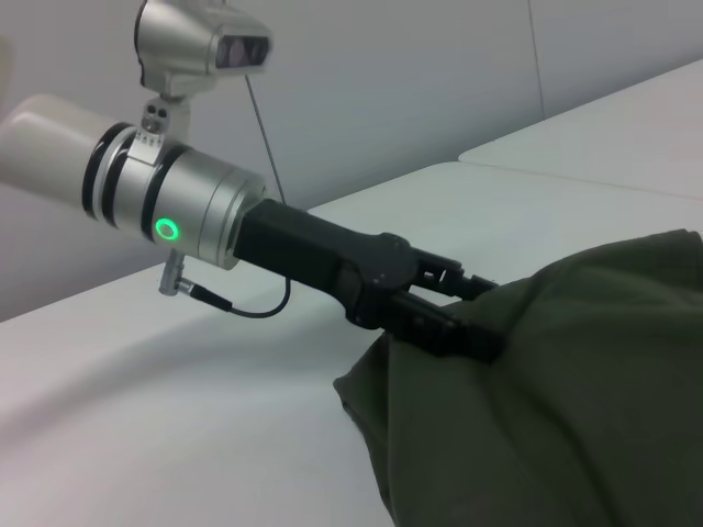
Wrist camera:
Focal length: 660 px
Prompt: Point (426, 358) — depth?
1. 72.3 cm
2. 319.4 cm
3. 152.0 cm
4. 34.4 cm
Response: 4

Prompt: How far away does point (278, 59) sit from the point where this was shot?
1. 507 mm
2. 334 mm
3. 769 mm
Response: 3

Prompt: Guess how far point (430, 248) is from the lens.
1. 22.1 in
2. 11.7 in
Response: 1

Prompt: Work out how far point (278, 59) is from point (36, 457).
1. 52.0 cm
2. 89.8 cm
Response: 1

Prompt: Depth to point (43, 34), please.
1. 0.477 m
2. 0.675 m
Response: 2

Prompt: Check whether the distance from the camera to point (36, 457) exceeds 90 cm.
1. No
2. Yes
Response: 1

